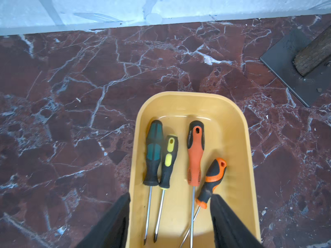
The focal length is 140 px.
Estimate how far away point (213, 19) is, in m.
0.350
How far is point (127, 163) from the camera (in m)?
0.245
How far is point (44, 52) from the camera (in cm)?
28.8
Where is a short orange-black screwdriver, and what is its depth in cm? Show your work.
Location: (212, 182)
Edge pixels: (193, 217), (222, 159)
Size in pixels = sqrt((222 - 193)^2 + (217 - 159)^2) = 65 px
True size ≈ 10.2 cm
Depth = focal length * true size / size in pixels = 140 * 10.2 / 65 = 22.0 cm
